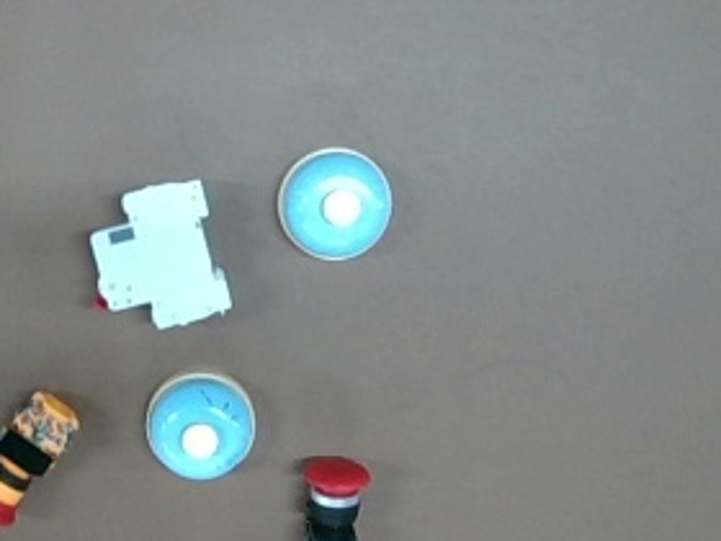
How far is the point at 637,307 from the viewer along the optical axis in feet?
2.022

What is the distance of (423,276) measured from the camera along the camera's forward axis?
0.596m

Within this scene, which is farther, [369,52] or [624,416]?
[624,416]

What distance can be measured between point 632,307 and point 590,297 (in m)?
0.026

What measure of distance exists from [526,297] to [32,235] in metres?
0.292

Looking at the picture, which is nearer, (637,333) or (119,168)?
(119,168)

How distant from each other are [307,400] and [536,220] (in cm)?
17.1

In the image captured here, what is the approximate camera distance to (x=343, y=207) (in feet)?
1.779

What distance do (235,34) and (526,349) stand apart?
9.88 inches

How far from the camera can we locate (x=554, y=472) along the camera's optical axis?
622 millimetres

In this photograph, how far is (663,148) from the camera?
0.606 meters

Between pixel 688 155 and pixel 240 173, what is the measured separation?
26.1 centimetres

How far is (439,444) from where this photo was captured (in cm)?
61.0

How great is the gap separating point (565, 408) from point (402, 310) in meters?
0.117

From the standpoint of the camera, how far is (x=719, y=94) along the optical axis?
607 mm

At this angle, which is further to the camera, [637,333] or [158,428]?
[637,333]

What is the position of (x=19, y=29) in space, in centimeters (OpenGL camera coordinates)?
(-19.2, 13.6, -54.6)

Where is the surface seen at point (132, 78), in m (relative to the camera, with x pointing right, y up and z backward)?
(-0.130, 0.109, -0.558)

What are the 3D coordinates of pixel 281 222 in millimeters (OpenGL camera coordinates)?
(-47, 27, -579)

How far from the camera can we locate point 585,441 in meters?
0.623

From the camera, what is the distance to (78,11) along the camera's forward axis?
1.803 feet
